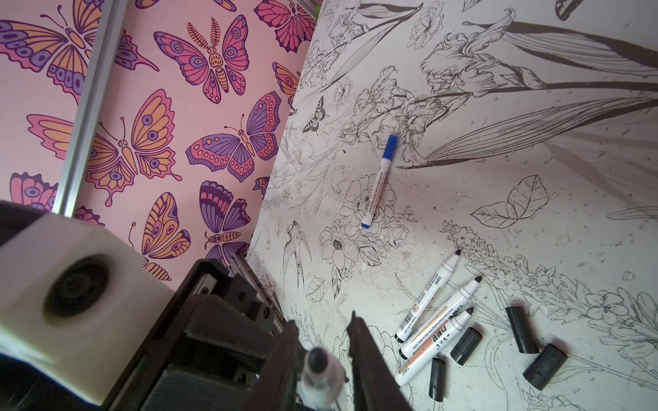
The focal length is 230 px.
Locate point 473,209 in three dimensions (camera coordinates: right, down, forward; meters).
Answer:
(0.168, 0.010, 0.257)

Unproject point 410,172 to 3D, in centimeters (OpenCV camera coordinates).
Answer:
(12.3, -3.6, 32.5)

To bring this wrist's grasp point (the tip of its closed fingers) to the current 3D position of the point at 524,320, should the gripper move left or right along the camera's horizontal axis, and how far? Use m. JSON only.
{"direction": "right", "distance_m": 0.178}

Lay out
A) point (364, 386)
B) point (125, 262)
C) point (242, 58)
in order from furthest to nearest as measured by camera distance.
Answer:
point (242, 58) > point (125, 262) > point (364, 386)

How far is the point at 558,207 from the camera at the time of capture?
20.7cm

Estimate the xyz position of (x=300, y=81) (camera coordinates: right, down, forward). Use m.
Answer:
(-0.059, -0.298, 0.620)

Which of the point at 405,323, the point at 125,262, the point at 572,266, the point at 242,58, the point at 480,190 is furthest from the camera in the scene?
the point at 242,58

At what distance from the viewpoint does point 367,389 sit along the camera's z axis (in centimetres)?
6.2

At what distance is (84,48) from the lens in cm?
44.6

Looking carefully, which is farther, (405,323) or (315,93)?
(315,93)

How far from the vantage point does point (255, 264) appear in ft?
2.018

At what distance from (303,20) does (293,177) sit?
452mm

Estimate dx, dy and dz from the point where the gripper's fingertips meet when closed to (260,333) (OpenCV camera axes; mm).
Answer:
(-30, 11, 20)

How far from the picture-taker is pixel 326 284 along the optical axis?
402 mm

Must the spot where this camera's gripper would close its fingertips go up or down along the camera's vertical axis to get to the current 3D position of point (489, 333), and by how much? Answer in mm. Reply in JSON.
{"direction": "down", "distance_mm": 72}

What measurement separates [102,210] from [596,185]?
0.794m

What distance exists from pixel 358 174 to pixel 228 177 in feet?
1.373

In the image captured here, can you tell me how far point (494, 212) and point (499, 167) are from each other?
0.045 metres

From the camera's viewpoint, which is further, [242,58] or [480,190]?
[242,58]

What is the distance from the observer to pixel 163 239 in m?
0.603

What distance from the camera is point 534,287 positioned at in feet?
0.684

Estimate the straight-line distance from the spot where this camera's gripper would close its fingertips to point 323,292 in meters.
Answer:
0.327

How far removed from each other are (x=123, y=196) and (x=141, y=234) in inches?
3.81

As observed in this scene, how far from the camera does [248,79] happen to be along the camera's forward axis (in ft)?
2.043

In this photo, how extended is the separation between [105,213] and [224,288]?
1.841 ft

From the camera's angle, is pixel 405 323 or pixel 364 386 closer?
pixel 364 386

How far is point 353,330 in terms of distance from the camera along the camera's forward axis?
85 mm
